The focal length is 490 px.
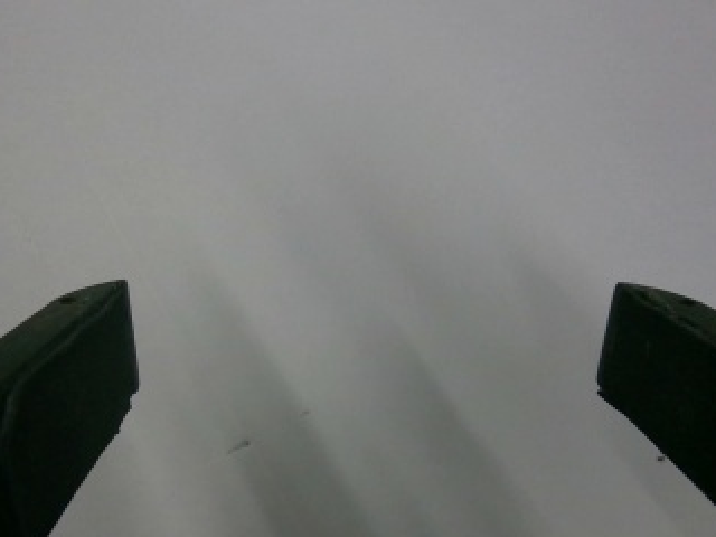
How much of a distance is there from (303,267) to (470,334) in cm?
5.3

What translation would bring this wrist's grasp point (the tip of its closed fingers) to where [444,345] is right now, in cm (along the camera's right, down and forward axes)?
(2.3, 1.6, 2.9)

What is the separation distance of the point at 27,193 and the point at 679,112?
226mm

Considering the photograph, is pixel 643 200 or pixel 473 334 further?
pixel 643 200

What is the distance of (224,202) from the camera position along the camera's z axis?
15.3cm

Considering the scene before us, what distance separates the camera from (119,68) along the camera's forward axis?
0.170m

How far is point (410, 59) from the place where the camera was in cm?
18.2

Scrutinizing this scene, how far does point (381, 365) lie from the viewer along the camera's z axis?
13.8 centimetres

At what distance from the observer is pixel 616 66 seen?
189 mm

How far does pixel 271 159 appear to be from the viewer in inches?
6.32

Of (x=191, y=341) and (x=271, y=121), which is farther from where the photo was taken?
(x=271, y=121)

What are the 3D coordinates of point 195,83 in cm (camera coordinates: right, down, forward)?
(-5.8, -6.6, 17.0)

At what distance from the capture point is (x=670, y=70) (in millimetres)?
190

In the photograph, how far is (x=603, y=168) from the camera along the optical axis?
169 millimetres

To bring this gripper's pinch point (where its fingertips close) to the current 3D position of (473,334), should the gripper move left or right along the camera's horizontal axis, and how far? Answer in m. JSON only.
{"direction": "right", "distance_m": 0.032}

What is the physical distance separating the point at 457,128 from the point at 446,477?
0.368 feet

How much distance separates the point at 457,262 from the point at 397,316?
2.6cm

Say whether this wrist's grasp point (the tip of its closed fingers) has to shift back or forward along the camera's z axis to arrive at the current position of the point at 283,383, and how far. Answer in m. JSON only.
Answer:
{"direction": "forward", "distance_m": 0.021}

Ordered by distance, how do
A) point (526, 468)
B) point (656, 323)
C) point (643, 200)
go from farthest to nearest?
point (643, 200) → point (526, 468) → point (656, 323)

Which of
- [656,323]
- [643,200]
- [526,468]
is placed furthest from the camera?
[643,200]

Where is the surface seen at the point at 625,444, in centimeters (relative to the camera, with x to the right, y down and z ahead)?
(7.2, 4.7, 13.5)

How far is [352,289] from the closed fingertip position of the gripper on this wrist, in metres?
0.033

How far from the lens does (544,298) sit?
0.149m

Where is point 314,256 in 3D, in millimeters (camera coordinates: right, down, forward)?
(-14, -4, 148)

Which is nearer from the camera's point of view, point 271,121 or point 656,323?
point 656,323

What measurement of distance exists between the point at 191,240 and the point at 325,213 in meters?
0.043

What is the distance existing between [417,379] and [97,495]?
0.089 meters
